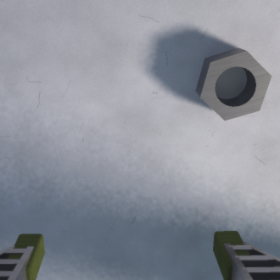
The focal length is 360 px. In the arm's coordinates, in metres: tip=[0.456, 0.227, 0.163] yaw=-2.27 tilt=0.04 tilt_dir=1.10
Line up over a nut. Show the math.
Nut: pixel (249, 92)
Where the gripper would land: (134, 139)
Error right in the picture: about 0.074 m
Error up in the picture: about 0.036 m
Picture right, in the arm's axes = (cos(yaw), sin(yaw)) = (cos(-2.27), sin(-2.27)) = (-0.644, -0.765)
Picture up, in the arm's axes = (-sin(yaw), cos(yaw)) = (0.765, -0.644)
Move = error right * picture right + error up * picture up = 0.074 * (-0.644, -0.765) + 0.036 * (0.765, -0.644) = (-0.020, -0.080) m
New position = tip + move = (0.456, 0.227) + (-0.020, -0.080) = (0.436, 0.147) m
Distance to move = sqrt((-0.020)^2 + (-0.080)^2) = 0.082 m
Lined up before the move (within 0.02 m)? 0.082 >= 0.02, so no
